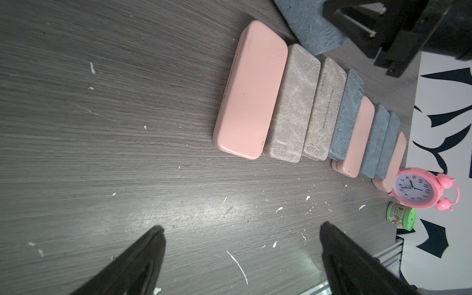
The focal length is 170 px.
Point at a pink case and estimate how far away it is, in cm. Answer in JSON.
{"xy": [249, 96], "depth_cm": 20.6}
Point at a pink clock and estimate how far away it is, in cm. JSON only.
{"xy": [418, 187], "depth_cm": 47.4}
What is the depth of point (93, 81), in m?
0.158
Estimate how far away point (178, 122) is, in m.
0.199
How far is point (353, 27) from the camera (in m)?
0.182
